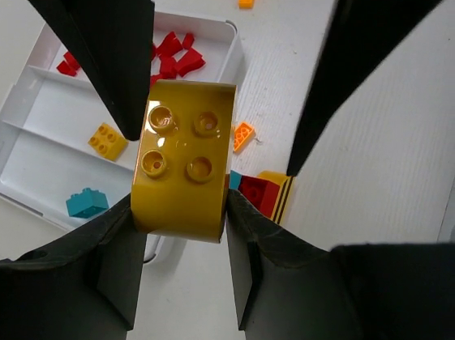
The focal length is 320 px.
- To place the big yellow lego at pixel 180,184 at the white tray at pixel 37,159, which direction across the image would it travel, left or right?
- Left.
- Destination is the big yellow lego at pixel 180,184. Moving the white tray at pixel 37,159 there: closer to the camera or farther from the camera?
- Closer.
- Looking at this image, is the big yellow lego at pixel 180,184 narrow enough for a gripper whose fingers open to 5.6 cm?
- Yes.
